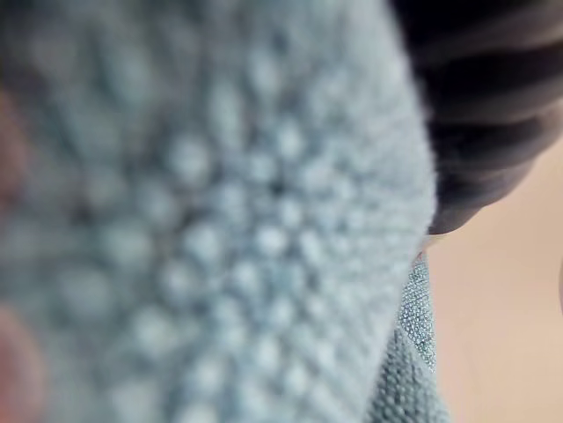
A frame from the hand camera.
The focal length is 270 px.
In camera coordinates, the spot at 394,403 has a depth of 69 millimeters.
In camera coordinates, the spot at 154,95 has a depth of 44 millimeters.
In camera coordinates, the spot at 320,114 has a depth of 54 millimeters.
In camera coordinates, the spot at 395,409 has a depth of 68 millimeters.
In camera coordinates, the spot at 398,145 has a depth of 72 millimeters.
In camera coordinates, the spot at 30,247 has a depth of 40 millimeters.
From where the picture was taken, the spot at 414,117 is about 70 millimeters away.
